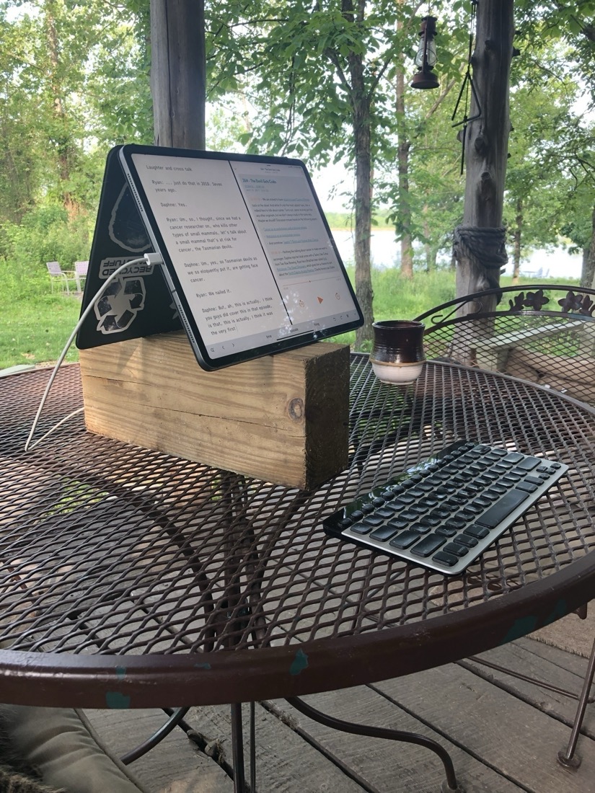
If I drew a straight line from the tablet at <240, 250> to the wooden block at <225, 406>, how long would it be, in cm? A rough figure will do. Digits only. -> 16
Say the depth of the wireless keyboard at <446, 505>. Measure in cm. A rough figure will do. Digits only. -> 75
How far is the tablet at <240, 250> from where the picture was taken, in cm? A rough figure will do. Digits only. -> 83
